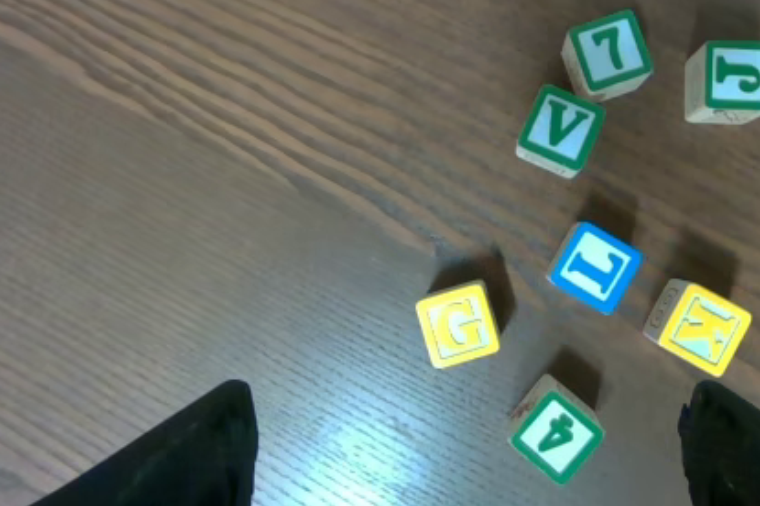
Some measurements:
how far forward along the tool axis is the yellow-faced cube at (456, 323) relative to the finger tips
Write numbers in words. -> Fourteen centimetres
